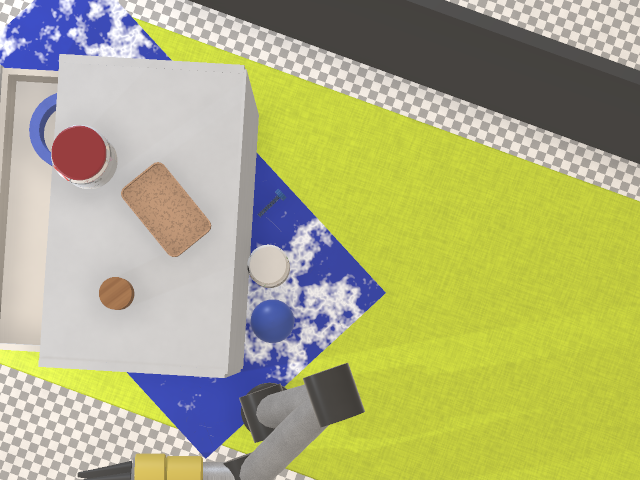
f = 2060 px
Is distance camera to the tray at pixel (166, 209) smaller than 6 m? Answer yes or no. yes
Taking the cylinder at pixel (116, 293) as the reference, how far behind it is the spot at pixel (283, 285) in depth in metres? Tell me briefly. The gap is 0.57 m.
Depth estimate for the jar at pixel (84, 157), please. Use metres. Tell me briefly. Depth: 2.51 m.
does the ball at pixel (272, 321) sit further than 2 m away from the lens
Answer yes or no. yes
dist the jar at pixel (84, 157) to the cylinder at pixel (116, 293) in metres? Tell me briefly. approx 0.19 m
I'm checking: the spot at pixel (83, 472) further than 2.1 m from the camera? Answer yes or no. yes
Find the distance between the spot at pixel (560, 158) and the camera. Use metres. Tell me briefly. Roughly 3.89 m.
